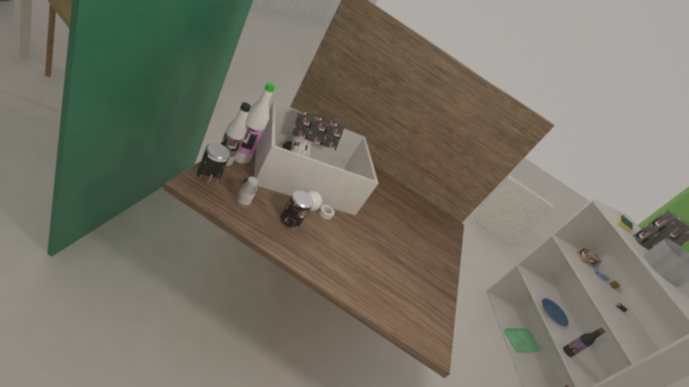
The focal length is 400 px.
Operator: The bottle @ (247, 193) nearer to the lens than the box @ (317, 130)?
Robot: yes
Operator: How far off is point (290, 144) from whoever took this picture? A rough figure will do.
Robot: around 154 centimeters
Operator: How far is point (331, 209) from me, looking through this camera? A rough figure will do.
Robot: around 143 centimeters
Operator: how far away is the box @ (317, 130) from the bottle @ (247, 193)
A rough figure will do.
Robot: around 39 centimeters
Operator: Depth-wise, which is further back, point (346, 246) or point (407, 81)?
Robot: point (407, 81)
Operator: Guess how far point (591, 267) is from the lens. A rough figure will do.
Robot: around 231 centimeters
